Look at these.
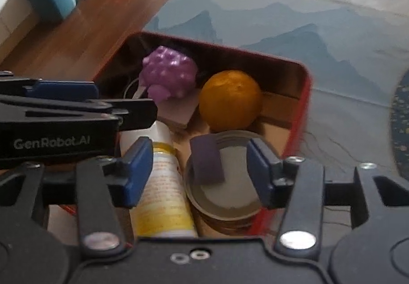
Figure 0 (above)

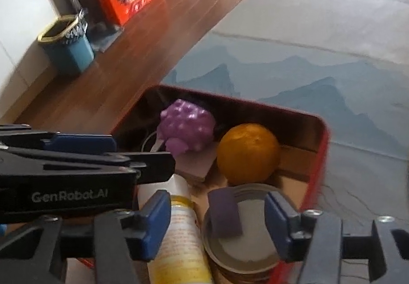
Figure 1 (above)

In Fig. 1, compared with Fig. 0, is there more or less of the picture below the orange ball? less
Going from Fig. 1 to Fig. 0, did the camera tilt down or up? down
